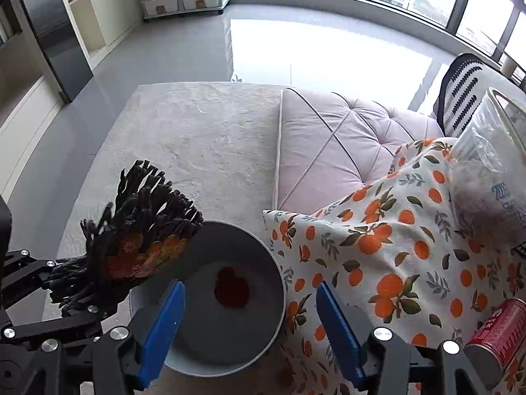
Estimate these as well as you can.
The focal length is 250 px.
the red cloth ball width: 0.081 metres
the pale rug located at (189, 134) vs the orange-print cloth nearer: the orange-print cloth
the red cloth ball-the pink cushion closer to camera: the red cloth ball
